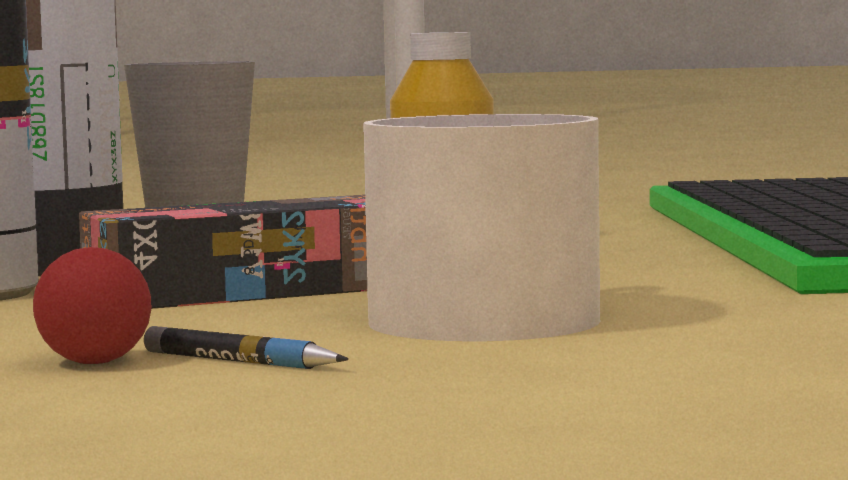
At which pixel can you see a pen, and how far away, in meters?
[239, 347], 0.636 meters

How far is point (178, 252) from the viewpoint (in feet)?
2.52

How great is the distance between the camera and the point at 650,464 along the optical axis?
48.3 cm

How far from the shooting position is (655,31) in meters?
4.00

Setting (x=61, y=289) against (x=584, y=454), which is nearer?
(x=584, y=454)

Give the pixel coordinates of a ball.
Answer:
(92, 305)

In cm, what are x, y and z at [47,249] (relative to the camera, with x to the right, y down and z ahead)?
(-17.4, 0.4, 87.2)

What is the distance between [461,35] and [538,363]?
0.33 metres

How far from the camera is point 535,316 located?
0.68 m

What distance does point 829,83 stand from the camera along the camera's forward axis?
3.03 metres

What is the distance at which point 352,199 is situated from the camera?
825 mm

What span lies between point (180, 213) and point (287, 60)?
3.22 meters

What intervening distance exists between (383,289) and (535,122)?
0.10 meters

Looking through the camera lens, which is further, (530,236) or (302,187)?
(302,187)

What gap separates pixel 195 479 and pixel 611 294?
0.33 meters

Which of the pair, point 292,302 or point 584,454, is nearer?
point 584,454

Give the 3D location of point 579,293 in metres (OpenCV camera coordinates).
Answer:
(0.057, 0.020, 0.687)

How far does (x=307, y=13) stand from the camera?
12.999ft

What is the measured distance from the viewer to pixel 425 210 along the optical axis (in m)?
0.67
